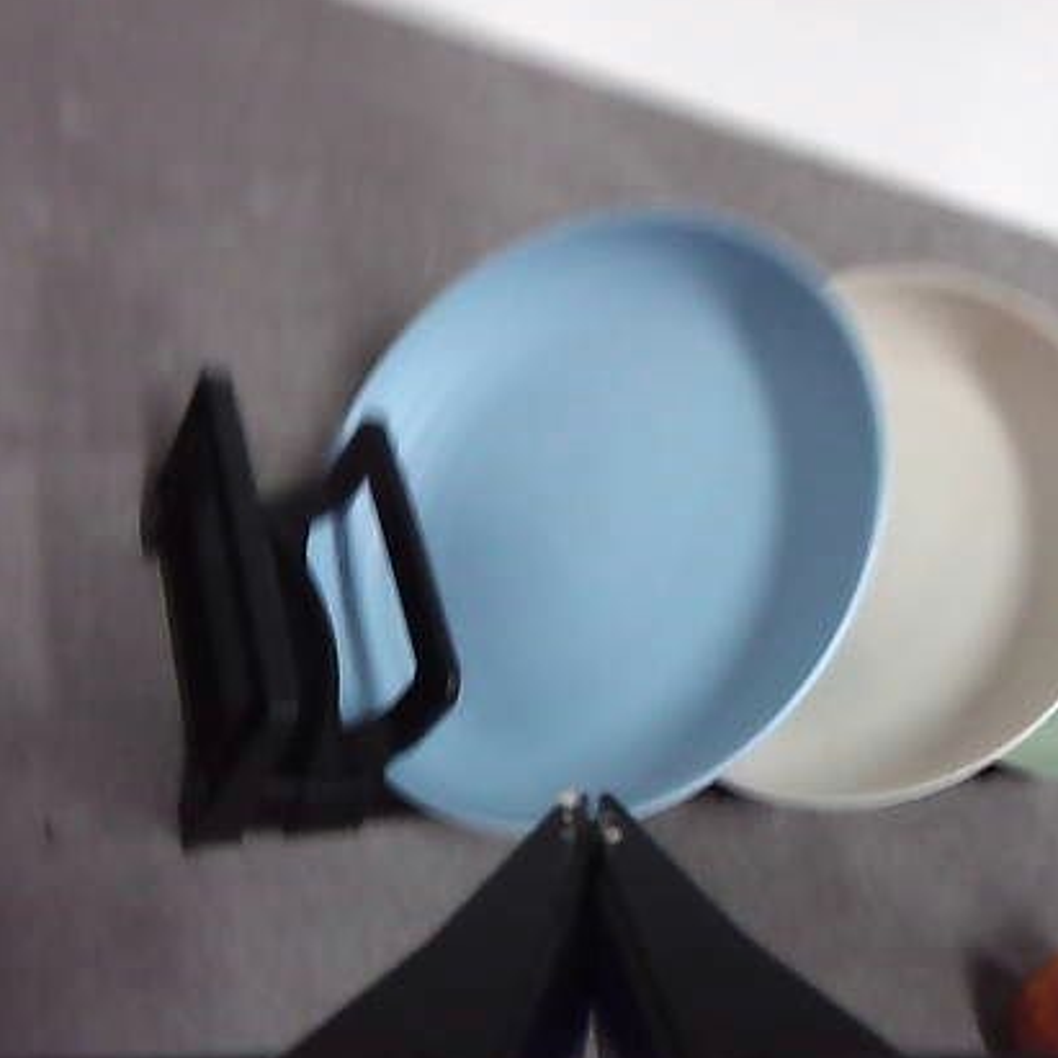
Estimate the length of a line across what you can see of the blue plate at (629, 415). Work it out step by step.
Actual span ≈ 19.2 cm
Edge pixels: (580, 222), (664, 803)
Span in the image = sqrt((664 - 580)^2 + (803 - 222)^2) = 587 px
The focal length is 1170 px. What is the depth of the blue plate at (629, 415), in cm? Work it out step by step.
Depth = focal length * actual span / span in the image = 1170 * 19.2 / 587 = 38.3 cm
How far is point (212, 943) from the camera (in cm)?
32.6
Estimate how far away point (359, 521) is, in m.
0.407
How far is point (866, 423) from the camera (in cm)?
33.6
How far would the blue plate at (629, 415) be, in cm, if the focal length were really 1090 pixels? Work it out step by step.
Depth = focal length * actual span / span in the image = 1090 * 19.2 / 587 = 35.7 cm
